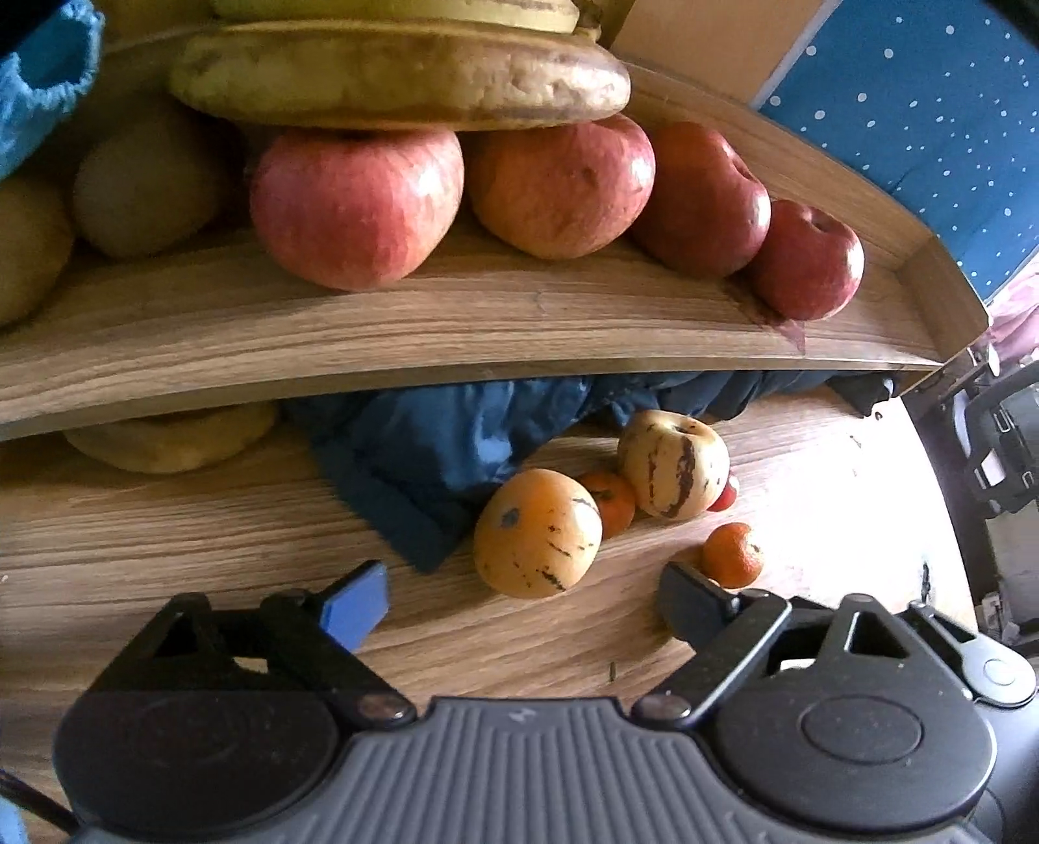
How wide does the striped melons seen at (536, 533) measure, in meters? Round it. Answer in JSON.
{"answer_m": 0.04}

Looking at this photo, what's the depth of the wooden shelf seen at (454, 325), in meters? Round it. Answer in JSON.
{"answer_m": 0.15}

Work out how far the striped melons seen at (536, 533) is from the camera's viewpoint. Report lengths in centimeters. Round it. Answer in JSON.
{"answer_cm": 15}

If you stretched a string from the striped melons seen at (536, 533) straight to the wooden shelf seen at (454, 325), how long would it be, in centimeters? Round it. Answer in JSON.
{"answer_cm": 7}

